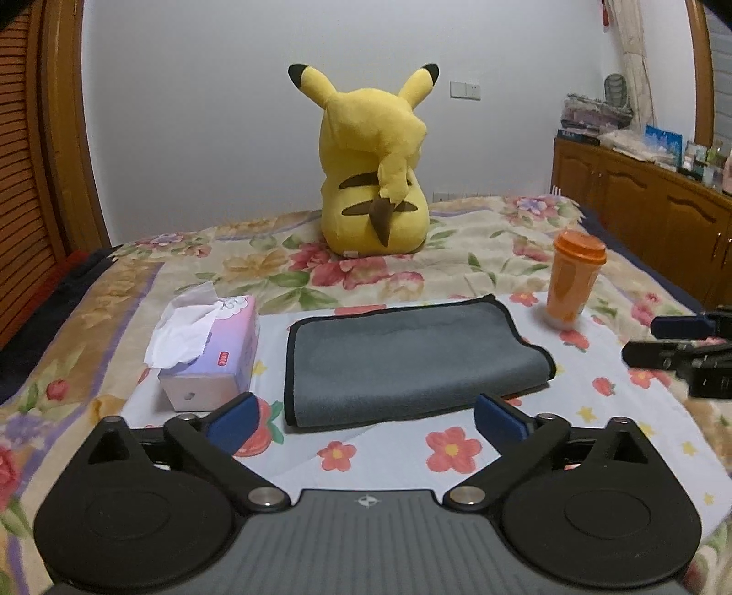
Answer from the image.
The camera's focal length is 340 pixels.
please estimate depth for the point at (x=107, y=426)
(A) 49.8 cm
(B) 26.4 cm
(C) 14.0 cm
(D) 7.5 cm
(D) 7.5 cm
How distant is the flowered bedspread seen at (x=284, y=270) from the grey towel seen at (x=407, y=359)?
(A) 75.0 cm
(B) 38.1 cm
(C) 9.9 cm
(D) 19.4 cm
(B) 38.1 cm
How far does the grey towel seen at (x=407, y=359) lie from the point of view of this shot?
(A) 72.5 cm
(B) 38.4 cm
(B) 38.4 cm
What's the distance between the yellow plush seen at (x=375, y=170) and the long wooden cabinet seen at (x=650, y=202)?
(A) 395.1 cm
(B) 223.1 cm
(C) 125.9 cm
(C) 125.9 cm
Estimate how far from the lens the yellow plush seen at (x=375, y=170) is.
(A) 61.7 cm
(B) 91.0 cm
(A) 61.7 cm
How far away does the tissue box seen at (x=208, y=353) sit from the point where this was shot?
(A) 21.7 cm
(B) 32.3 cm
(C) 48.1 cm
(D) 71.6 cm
(B) 32.3 cm
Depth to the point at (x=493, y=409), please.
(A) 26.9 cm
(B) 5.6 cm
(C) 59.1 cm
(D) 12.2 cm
(D) 12.2 cm
